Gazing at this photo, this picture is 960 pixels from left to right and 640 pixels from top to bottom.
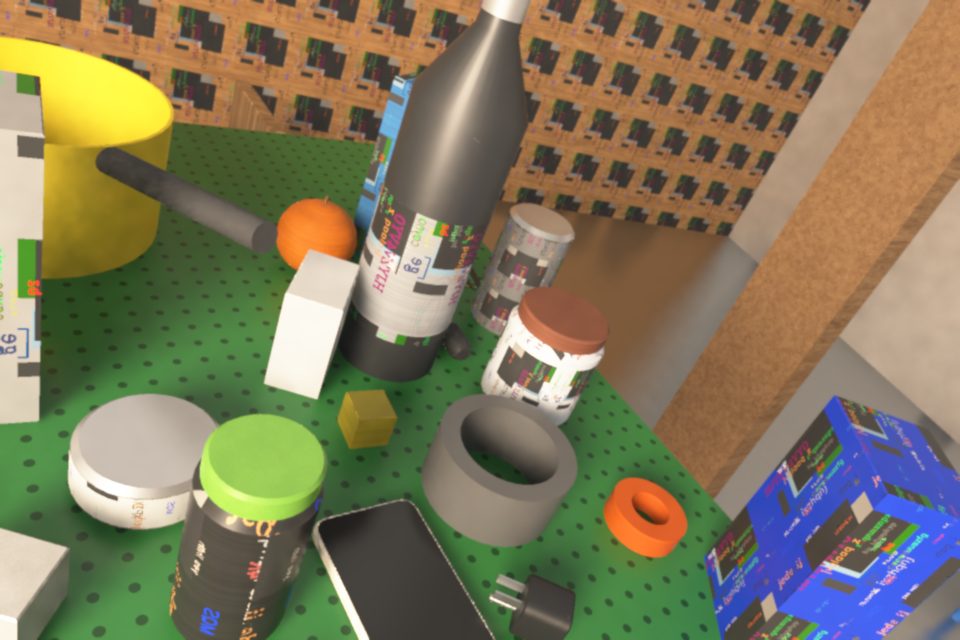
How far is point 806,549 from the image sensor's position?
0.444 meters

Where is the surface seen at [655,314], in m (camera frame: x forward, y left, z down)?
(2.909, -0.712, -0.022)

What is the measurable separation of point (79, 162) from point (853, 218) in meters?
1.370

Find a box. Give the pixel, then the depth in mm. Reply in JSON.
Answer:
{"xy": [311, 323], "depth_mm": 517}

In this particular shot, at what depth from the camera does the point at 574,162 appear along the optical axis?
10.941 feet

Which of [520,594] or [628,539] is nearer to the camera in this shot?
[520,594]

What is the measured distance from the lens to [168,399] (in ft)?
1.503

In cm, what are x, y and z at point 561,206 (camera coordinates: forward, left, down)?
(347.1, -39.4, -54.9)

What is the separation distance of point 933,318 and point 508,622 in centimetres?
319.5

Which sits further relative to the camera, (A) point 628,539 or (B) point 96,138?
(B) point 96,138

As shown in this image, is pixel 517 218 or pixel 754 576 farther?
pixel 517 218

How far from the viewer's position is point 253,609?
356mm

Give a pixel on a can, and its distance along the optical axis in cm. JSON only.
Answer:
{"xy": [521, 262], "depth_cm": 67.0}

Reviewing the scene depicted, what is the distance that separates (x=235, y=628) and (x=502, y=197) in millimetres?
3050

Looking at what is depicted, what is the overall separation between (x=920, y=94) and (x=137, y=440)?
1.427 meters

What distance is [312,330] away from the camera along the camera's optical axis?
52.1 cm

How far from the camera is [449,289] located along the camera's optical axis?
22.24 inches

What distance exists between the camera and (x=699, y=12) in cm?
307.2

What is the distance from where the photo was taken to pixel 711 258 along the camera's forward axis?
3.650 metres
